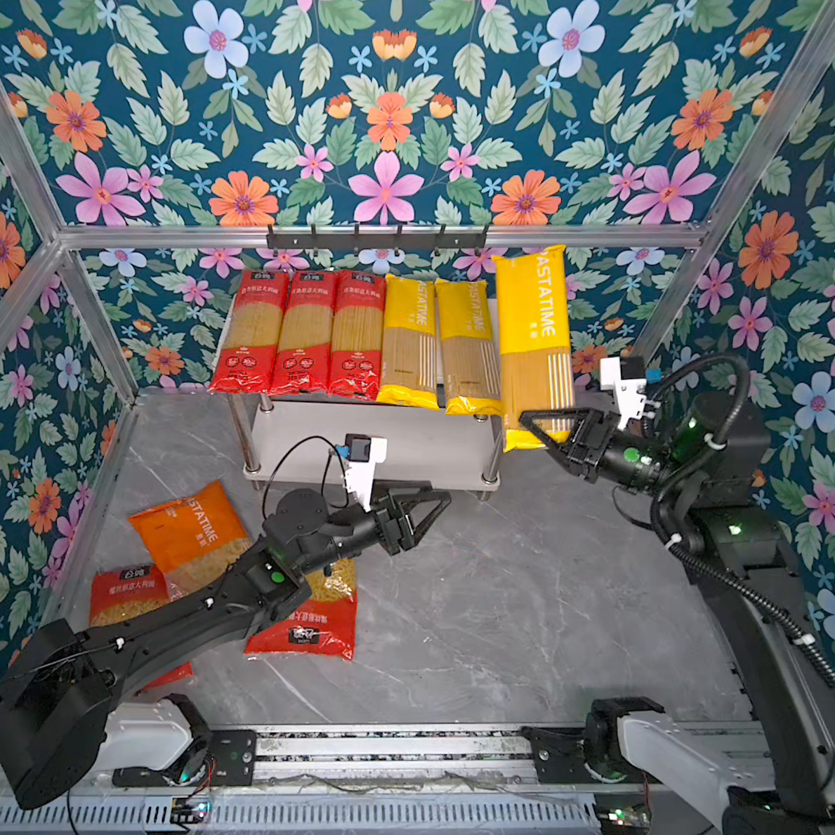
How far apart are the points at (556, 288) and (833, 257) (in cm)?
42.8
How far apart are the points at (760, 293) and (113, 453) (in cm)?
129.8
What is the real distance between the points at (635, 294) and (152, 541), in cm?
107.7
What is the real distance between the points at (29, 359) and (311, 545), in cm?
68.1
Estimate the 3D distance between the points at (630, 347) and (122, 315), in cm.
113.4
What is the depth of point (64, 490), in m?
1.02
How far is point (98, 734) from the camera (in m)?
0.44
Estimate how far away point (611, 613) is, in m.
0.90
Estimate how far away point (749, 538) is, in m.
0.46
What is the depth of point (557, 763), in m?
0.75
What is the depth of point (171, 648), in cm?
48.8
